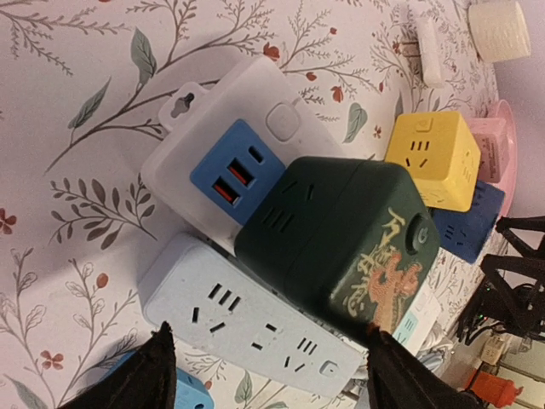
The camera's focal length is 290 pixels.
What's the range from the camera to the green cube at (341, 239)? Somewhere near 8 cm.
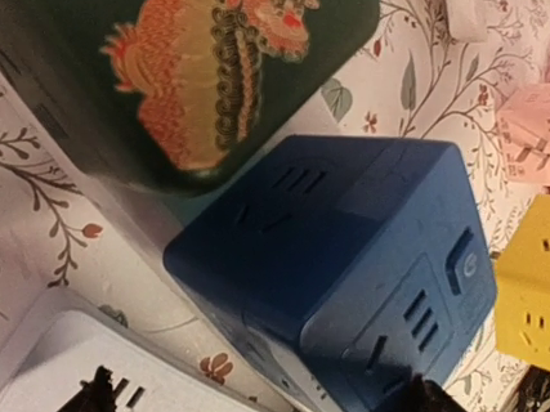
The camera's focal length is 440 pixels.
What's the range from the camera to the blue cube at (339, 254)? Somewhere near 8 cm.
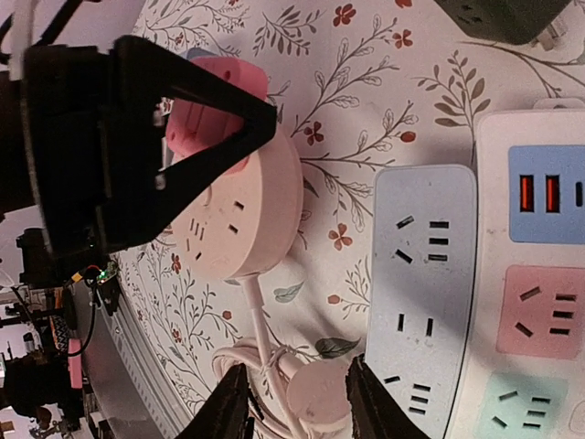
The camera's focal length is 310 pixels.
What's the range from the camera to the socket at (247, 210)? Somewhere near 15 cm.
